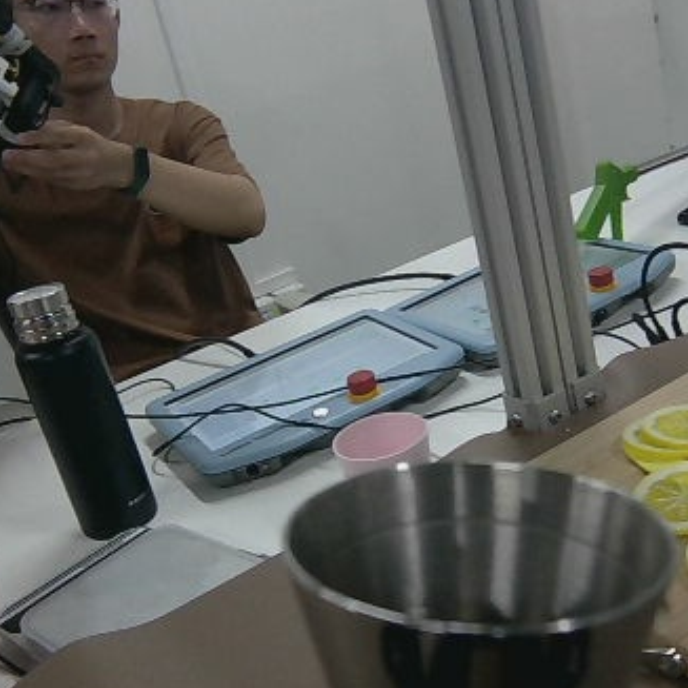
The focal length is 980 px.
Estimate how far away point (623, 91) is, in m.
2.540
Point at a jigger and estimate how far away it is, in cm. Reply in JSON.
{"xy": [480, 600], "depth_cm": 19.3}
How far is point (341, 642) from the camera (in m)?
0.158
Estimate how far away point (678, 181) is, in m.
1.506
